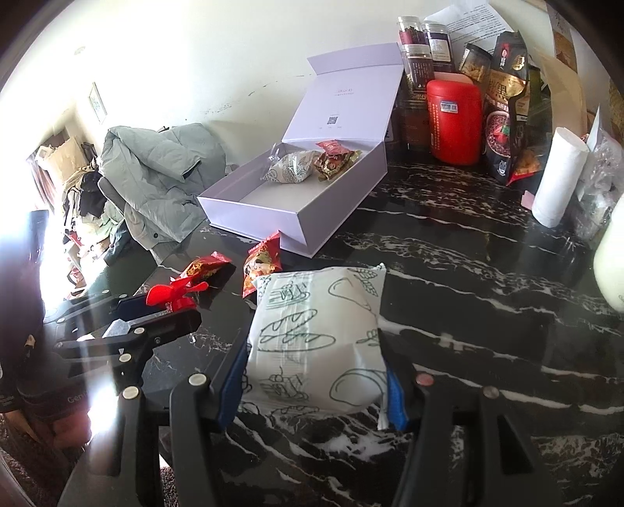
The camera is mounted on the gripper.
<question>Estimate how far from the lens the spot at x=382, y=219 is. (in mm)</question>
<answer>About 283 millimeters.</answer>
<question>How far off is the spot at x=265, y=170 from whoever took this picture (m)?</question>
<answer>It's roughly 0.435 meters from the lens.</answer>
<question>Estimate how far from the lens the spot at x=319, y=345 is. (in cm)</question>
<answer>9.0 centimeters or so.</answer>
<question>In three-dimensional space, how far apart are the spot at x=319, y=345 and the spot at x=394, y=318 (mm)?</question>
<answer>Roughly 121 millimeters in a straight line.</answer>
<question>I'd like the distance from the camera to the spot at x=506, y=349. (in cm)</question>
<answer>About 13.7 centimeters from the camera.</answer>
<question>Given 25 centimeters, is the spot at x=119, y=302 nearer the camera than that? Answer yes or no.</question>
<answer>Yes</answer>
